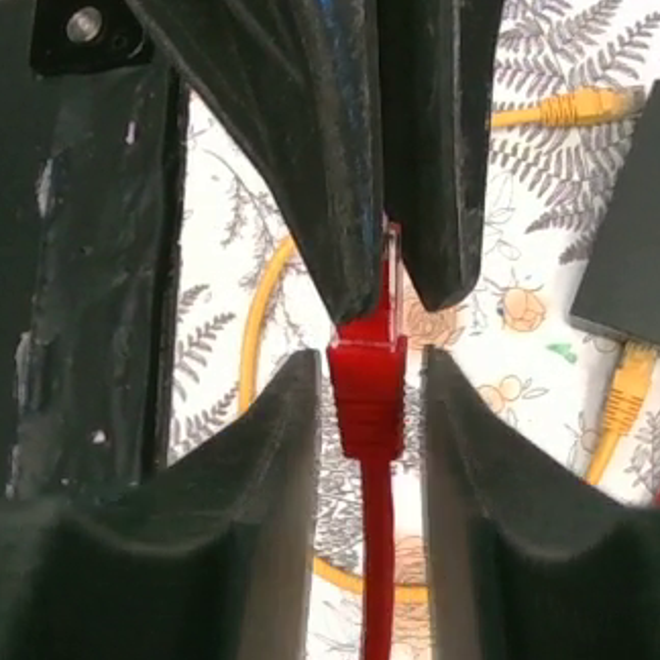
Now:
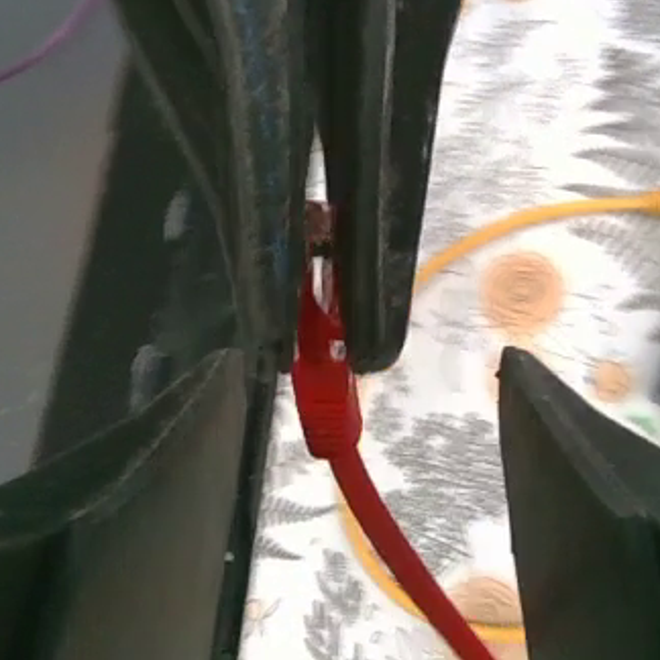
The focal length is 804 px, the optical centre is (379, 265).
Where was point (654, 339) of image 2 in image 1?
[564, 258]
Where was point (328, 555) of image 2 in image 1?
hidden
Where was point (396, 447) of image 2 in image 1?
hidden
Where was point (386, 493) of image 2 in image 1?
hidden
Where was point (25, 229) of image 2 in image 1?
out of view
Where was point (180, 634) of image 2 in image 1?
on the gripper
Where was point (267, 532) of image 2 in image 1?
hidden
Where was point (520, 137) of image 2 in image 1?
hidden
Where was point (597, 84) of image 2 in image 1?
out of view
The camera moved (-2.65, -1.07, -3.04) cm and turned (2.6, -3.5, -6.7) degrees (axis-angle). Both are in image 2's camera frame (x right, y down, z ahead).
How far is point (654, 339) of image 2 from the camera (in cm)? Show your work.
Same point in image 1: (564, 258)
Lens distortion: small
With the camera's turn undone = (564, 258) rotated by (-2.6, 3.5, 6.7) degrees = (614, 320)
Shift in x = 614 − 654 = -40 px
Pixels from centre = 614 − 379 = 235 px
Depth = (focal length × move right − pixels from centre × move ahead) ÷ shift = (804 × (-2.65) − 235 × (-3.04)) ÷ (-40) = (-2130.6 − (-714.4)) ÷ (-40) = -1416.2 ÷ (-40) = 35.4 cm
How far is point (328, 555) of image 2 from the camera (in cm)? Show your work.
Same point in image 1: hidden, so can't triangulate
Depth by eye ≈ 35.8 cm
